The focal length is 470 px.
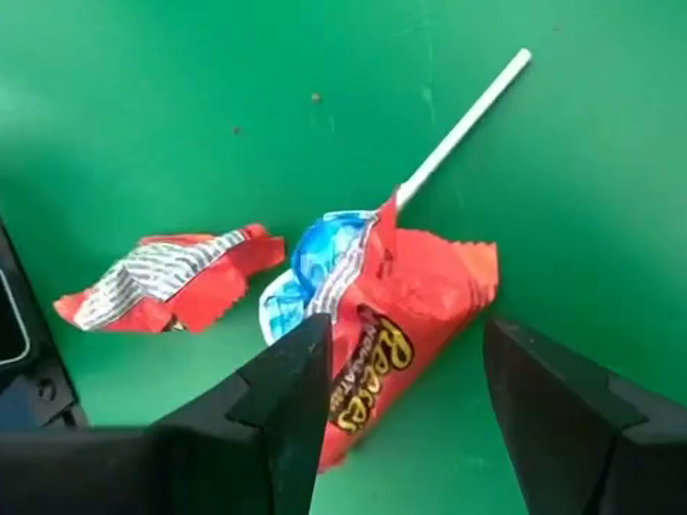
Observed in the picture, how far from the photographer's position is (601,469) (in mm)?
64

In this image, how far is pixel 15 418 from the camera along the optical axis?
178mm

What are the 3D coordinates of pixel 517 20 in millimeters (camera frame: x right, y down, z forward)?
(41, -56, 107)

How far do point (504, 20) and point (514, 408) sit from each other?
8.9cm

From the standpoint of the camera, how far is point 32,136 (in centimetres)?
18.8

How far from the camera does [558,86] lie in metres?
0.104

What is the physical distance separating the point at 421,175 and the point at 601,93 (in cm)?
4.4

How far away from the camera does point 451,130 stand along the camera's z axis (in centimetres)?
11.4

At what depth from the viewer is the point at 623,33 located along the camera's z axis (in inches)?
3.85

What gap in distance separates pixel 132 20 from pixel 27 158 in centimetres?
7.1

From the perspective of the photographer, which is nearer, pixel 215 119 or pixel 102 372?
pixel 215 119

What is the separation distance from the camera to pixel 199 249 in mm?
119

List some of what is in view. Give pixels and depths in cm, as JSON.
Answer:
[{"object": "orange peanut-butter-cup wrapper", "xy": [377, 351], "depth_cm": 10.0}, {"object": "green tabletop", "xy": [627, 170], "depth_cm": 9.8}]

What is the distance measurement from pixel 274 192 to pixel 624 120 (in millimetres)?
91

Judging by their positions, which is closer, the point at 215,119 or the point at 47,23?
the point at 215,119

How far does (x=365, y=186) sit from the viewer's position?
125 millimetres

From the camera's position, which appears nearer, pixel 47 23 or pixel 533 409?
pixel 533 409

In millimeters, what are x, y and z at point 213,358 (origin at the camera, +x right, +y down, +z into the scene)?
(-40, 32, 148)
